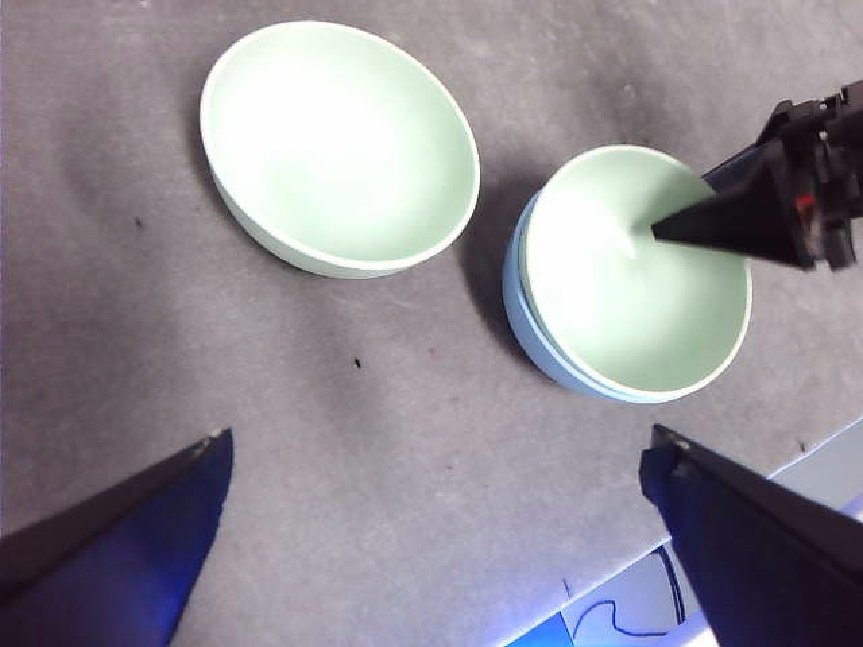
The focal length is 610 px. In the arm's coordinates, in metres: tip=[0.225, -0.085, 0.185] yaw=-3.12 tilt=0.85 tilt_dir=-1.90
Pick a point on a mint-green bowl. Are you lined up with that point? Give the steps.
Mint-green bowl: at (340, 147)
Going straight down, the gripper lands at: (298, 545)
Gap right in the image ~ 0.002 m
Gap up in the image ~ 0.215 m
Image right, in the arm's axes = (cos(yaw), sin(yaw)) = (cos(-3.12), sin(-3.12)) = (-1.000, -0.022)
Image up, in the arm's axes = (-sin(yaw), cos(yaw)) = (0.022, -1.000)
Move = gap right * image right + gap up * image up = 0.002 * (-1.000, -0.022) + 0.215 * (0.022, -1.000) = (0.003, -0.215) m
Target = tip + move = (0.225, -0.085) + (0.003, -0.215) = (0.228, -0.300) m
Length of the move = sqrt(0.003**2 + (-0.215)**2) = 0.215 m
Lined up (within 0.02 m)? 0.215 >= 0.02, so no
